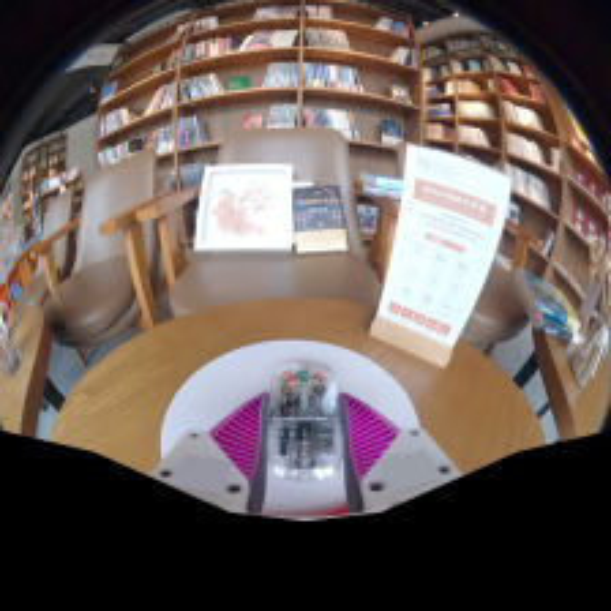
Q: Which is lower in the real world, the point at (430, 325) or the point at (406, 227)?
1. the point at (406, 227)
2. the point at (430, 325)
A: 2. the point at (430, 325)
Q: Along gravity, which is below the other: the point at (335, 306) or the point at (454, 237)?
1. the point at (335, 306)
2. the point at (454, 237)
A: 1. the point at (335, 306)
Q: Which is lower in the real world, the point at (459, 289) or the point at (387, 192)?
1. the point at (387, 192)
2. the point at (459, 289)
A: 2. the point at (459, 289)
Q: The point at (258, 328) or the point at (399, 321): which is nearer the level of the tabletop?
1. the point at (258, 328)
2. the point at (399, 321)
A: 1. the point at (258, 328)
